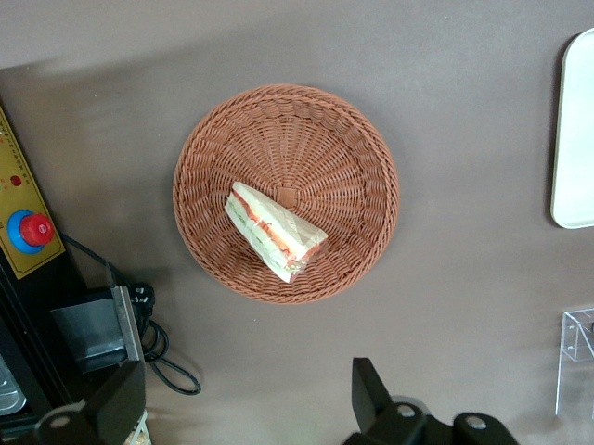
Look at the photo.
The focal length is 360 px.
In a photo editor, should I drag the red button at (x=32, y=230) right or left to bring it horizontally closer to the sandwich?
right
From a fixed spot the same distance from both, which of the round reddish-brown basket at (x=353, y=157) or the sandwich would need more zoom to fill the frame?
the sandwich
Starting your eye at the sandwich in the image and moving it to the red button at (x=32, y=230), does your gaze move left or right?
left
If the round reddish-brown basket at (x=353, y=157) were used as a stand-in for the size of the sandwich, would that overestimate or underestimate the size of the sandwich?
overestimate
